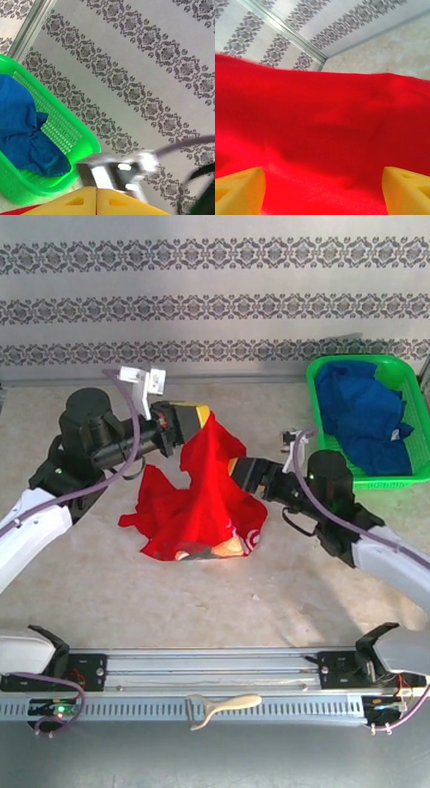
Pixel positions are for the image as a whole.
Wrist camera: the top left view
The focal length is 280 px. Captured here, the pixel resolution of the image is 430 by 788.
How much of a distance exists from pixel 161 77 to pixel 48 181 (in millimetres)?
365

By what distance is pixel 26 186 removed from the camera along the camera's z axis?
449 mm

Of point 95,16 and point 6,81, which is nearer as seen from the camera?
point 6,81

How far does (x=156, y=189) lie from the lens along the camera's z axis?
30.43 inches

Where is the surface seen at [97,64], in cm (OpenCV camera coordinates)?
(-2.8, -11.8, 76.2)

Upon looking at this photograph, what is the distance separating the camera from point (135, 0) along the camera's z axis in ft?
2.25

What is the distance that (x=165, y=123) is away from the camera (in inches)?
28.59

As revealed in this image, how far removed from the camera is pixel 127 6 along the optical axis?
0.70m

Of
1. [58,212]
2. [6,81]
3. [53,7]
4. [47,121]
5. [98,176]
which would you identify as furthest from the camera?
[53,7]

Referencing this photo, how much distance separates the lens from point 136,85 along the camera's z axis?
28.89 inches

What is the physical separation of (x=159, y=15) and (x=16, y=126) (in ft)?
1.38

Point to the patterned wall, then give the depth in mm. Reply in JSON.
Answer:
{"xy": [213, 33], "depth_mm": 635}

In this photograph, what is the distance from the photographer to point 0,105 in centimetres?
58.4

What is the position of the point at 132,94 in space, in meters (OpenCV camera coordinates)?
(0.065, -0.036, 0.743)

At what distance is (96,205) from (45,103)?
0.64m

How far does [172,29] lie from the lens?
2.189 feet

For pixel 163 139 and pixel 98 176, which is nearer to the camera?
pixel 98 176
